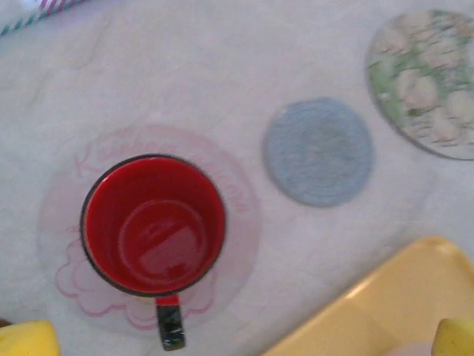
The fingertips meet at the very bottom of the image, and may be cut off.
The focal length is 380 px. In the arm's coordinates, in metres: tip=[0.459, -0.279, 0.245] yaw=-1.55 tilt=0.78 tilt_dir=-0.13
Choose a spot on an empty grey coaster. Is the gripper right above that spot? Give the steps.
Empty grey coaster: pixel (317, 151)
Spot straight below the gripper: (205, 327)
Gap right in the image ≈ 0.100 m
Gap up in the image ≈ 0.153 m
Image right, in the arm's axes = (cos(yaw), sin(yaw)) = (cos(-1.55), sin(-1.55)) = (0.021, -1.000)
Image up, in the arm's axes = (-sin(yaw), cos(yaw)) = (1.000, 0.021)
Move = gap right · image right + gap up · image up = 0.100 · (0.021, -1.000) + 0.153 · (1.000, 0.021) = (0.155, -0.097) m
Target = tip + move = (0.459, -0.279) + (0.155, -0.097) = (0.614, -0.376) m
Distance to move = √(0.155² + (-0.097)²) = 0.183 m
Lined up (within 0.02 m)? 0.183 ≥ 0.02, so no
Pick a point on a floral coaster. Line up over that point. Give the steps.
Floral coaster: pixel (448, 83)
Spot straight below the gripper: (205, 327)
Gap right in the image ≈ 0.249 m
Gap up in the image ≈ 0.238 m
Image right, in the arm's axes = (cos(yaw), sin(yaw)) = (cos(-1.55), sin(-1.55)) = (0.021, -1.000)
Image up, in the arm's axes = (-sin(yaw), cos(yaw)) = (1.000, 0.021)
Move = gap right · image right + gap up · image up = 0.249 · (0.021, -1.000) + 0.238 · (1.000, 0.021) = (0.243, -0.244) m
Target = tip + move = (0.459, -0.279) + (0.243, -0.244) = (0.702, -0.523) m
Distance to move = √(0.243² + (-0.244)²) = 0.344 m
Lined up before moving (within 0.02 m)? 0.344 ≥ 0.02, so no
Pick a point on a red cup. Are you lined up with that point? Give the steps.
Red cup: pixel (153, 225)
Spot straight below the gripper: (205, 327)
Gap right in the image ≈ -0.044 m
Gap up in the image ≈ 0.079 m
Image right, in the arm's axes = (cos(yaw), sin(yaw)) = (cos(-1.55), sin(-1.55)) = (0.021, -1.000)
Image up, in the arm's axes = (-sin(yaw), cos(yaw)) = (1.000, 0.021)
Move = gap right · image right + gap up · image up = -0.044 · (0.021, -1.000) + 0.079 · (1.000, 0.021) = (0.078, 0.046) m
Target = tip + move = (0.459, -0.279) + (0.078, 0.046) = (0.537, -0.233) m
Distance to move = √(0.078² + 0.046²) = 0.091 m
Lined up (within 0.02 m)? 0.091 ≥ 0.02, so no
